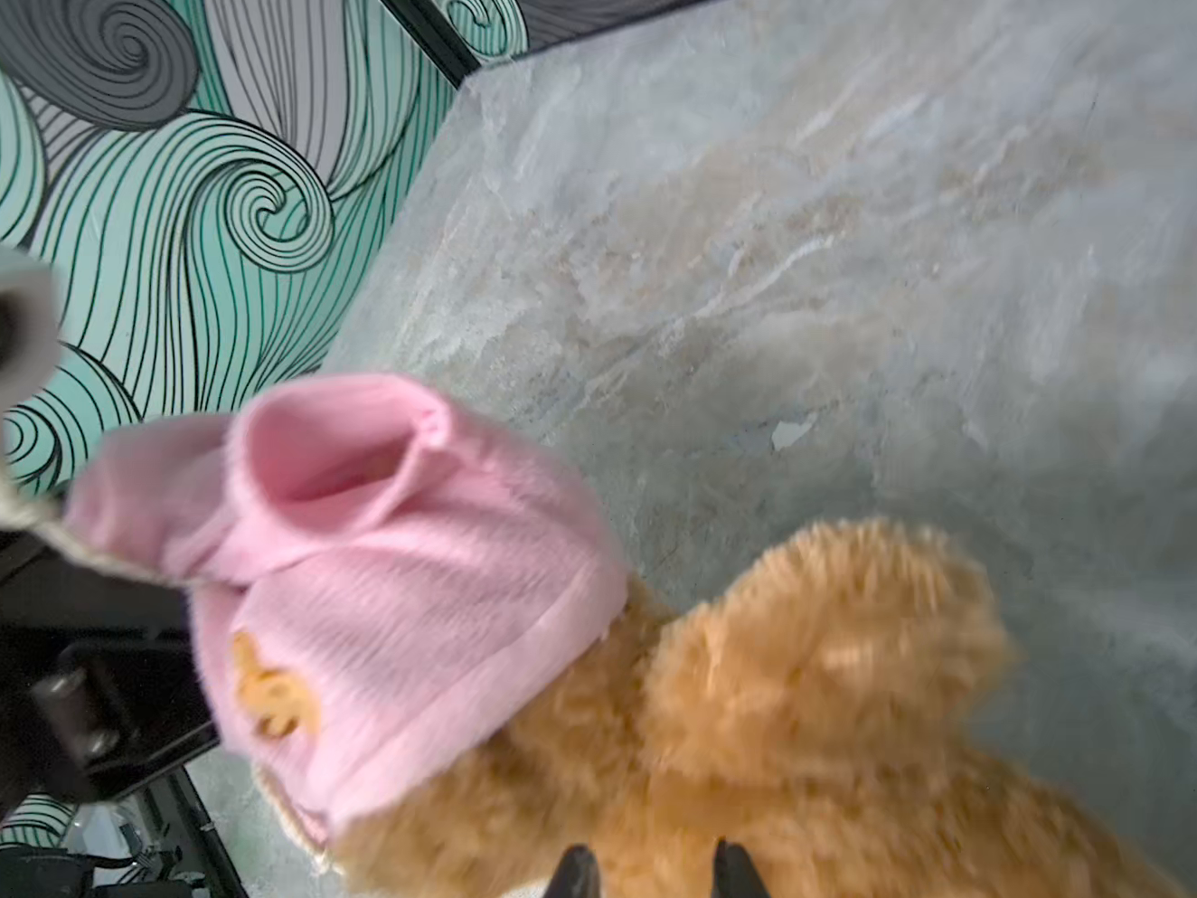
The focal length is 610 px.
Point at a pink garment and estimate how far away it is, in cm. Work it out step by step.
Position in the image: (368, 528)
Endpoints: (196, 659), (511, 432)
Apparent size = sqrt((511 - 196)^2 + (659 - 432)^2) = 388 px
Physical size: about 9.7 cm
Depth = focal length * physical size / apparent size = 610 * 9.7 / 388 = 15.2 cm
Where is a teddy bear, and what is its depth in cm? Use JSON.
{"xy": [471, 702], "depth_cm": 13.3}
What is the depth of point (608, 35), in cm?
54.2
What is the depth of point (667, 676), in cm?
13.8
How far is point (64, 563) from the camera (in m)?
0.160
